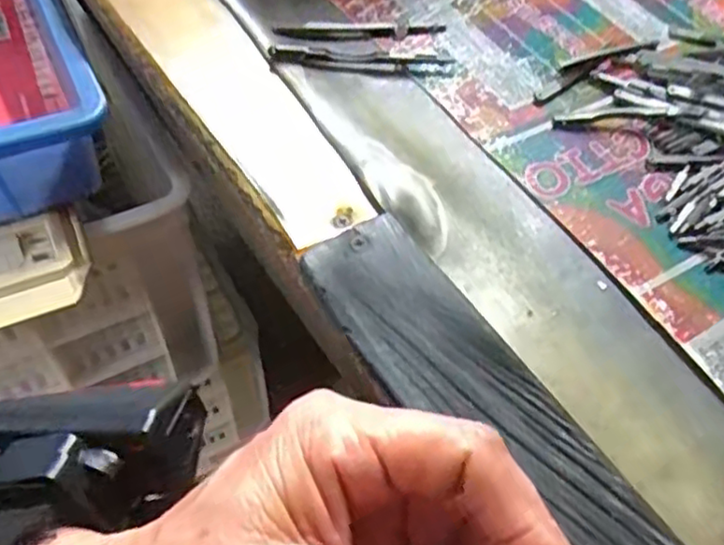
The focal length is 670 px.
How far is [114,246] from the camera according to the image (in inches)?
18.32

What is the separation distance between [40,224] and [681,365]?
383 millimetres

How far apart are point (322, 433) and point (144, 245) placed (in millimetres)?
355

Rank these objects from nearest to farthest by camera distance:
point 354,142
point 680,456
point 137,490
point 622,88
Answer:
point 137,490 → point 680,456 → point 354,142 → point 622,88

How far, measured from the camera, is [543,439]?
0.245 meters

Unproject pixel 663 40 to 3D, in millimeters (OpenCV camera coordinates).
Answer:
(184, -141, 402)

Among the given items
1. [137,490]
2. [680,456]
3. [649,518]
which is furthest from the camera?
[680,456]

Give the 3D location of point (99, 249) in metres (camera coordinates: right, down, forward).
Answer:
(-0.177, -0.016, 0.459)

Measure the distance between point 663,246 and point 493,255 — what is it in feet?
0.268

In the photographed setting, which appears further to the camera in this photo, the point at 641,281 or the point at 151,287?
the point at 151,287

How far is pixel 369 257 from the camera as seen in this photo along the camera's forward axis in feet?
0.955

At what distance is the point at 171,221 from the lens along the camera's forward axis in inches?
18.65

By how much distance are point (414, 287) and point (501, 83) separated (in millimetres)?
160

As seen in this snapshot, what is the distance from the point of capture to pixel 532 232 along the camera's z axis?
1.024 feet

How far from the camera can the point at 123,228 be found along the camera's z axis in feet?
1.504

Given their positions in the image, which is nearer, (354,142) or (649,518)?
(649,518)

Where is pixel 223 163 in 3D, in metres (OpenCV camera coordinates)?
(-0.069, -0.054, 0.334)

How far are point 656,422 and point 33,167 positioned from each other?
13.88 inches

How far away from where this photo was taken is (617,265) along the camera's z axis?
302 mm

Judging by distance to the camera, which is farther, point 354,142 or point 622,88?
point 622,88

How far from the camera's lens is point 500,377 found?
0.257 metres

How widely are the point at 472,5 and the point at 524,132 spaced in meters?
0.116

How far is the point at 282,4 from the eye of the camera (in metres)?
0.404
